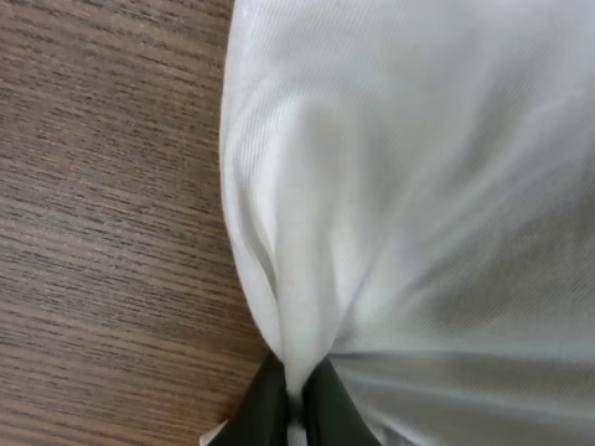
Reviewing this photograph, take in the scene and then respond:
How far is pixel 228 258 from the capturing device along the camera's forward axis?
87mm

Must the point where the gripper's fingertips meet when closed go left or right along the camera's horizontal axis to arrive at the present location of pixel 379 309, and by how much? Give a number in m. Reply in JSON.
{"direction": "right", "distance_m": 0.019}

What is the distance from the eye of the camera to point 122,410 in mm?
105

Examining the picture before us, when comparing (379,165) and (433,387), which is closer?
(379,165)

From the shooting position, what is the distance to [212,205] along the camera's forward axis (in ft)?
0.27

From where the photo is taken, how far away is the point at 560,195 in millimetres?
81

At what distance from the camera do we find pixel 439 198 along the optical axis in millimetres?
81

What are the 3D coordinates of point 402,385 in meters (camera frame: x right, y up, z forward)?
(0.026, -0.041, 0.099)

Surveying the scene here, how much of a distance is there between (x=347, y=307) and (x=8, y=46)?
3.26 inches

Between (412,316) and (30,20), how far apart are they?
0.10 m

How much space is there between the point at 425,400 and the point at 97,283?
0.08 m

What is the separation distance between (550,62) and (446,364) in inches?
2.71

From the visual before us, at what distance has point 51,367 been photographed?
0.326 ft

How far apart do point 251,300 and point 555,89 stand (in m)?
0.07

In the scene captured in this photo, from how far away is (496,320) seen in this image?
92 millimetres

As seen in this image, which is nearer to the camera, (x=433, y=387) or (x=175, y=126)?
(x=175, y=126)

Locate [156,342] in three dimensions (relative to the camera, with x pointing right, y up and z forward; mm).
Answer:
(-34, -29, 96)

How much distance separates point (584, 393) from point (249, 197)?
98mm

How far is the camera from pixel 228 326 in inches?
3.70

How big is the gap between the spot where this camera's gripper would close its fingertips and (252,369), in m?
0.01

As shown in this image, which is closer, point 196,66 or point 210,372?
point 196,66

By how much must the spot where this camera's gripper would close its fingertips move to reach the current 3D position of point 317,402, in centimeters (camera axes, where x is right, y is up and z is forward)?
(0.3, 0.4, -2.9)

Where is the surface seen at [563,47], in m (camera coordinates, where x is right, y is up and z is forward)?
(0.047, 0.031, 0.070)

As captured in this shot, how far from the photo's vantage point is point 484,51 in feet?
0.23
